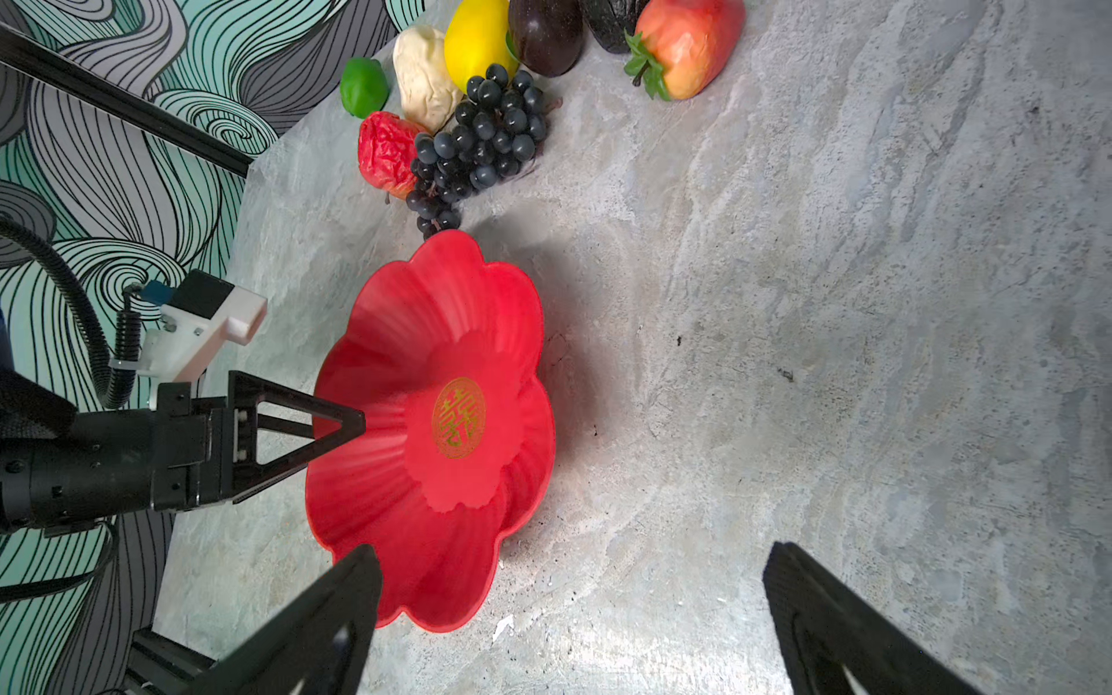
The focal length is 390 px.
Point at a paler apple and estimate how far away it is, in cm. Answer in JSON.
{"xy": [684, 48], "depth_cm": 23.4}
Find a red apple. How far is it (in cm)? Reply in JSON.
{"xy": [388, 150], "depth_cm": 36.8}
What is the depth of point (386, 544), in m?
0.287
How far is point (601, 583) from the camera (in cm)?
23.0
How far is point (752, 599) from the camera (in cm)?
19.1
